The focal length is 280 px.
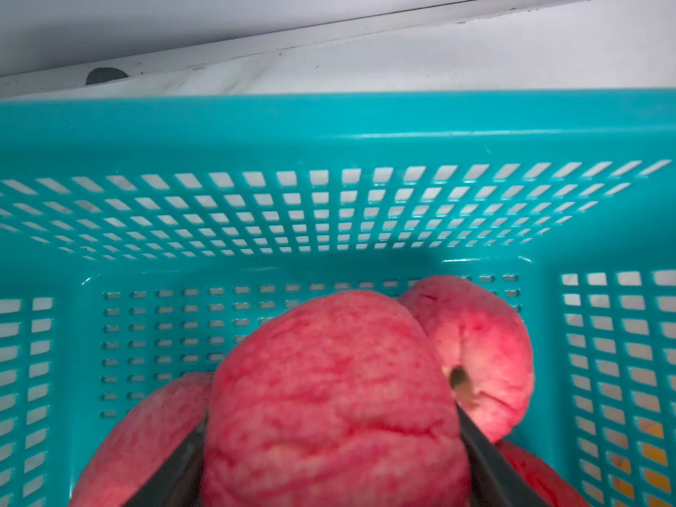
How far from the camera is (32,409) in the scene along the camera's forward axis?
0.147 metres

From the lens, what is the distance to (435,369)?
73mm

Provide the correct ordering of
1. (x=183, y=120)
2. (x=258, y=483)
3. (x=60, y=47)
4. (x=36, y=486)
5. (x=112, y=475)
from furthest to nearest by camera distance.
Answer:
(x=60, y=47) > (x=36, y=486) > (x=112, y=475) > (x=183, y=120) > (x=258, y=483)

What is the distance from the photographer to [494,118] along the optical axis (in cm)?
7.9

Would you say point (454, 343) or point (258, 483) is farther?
point (454, 343)

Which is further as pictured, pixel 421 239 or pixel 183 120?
pixel 421 239

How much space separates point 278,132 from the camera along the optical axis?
0.254 feet

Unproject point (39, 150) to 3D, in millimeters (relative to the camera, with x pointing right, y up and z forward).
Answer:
(-82, 26, 78)

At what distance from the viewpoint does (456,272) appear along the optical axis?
17.7 centimetres

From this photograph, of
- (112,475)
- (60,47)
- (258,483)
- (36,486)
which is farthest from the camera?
(60,47)

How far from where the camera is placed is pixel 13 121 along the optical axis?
0.075m

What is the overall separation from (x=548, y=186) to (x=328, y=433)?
0.119 m

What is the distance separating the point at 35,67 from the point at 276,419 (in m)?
0.288

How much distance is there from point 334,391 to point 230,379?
2.5 cm

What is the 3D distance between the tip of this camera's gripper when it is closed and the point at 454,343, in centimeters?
5.9

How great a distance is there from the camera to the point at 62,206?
105 millimetres

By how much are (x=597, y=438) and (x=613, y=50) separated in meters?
0.236

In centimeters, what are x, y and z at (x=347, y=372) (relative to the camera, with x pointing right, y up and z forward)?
(0.2, -2.6, 6.7)

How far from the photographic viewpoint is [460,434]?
70 millimetres

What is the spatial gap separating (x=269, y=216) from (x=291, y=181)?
0.091 ft

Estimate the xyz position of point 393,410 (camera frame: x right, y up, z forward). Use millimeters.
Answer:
(12, -32, 62)

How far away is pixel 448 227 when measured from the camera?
14.0cm

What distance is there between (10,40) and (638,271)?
0.374 m

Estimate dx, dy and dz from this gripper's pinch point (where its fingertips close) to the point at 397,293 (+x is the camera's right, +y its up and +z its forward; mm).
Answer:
(36, 26, 80)

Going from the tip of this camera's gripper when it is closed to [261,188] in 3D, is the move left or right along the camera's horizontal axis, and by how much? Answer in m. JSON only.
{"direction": "left", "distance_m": 0.027}

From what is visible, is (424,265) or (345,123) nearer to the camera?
(345,123)

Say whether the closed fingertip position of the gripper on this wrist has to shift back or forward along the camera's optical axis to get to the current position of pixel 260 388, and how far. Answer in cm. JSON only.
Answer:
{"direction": "back", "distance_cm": 3.1}
